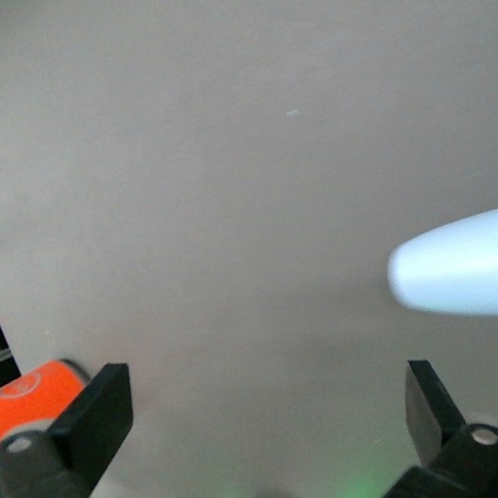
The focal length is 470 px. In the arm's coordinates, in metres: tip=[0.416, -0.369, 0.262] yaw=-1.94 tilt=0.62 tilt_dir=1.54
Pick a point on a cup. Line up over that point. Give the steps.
Cup: at (480, 261)
Where the gripper would land: (458, 225)
Gap right in the image ≈ 0.024 m
Gap up in the image ≈ -0.014 m
Image right, in the arm's axes = (cos(yaw), sin(yaw)) = (cos(-1.94), sin(-1.94)) = (-0.361, -0.933)
Image up, in the arm's axes = (-sin(yaw), cos(yaw)) = (0.933, -0.361)
Move = gap right · image right + gap up · image up = 0.024 · (-0.361, -0.933) + (-0.014) · (0.933, -0.361) = (-0.022, -0.017) m
Target = tip + move = (0.416, -0.369) + (-0.022, -0.017) = (0.394, -0.386) m
Length of the move = √((-0.022)² + (-0.017)²) = 0.028 m
Lined up already (within 0.02 m)? 0.028 ≥ 0.02, so no
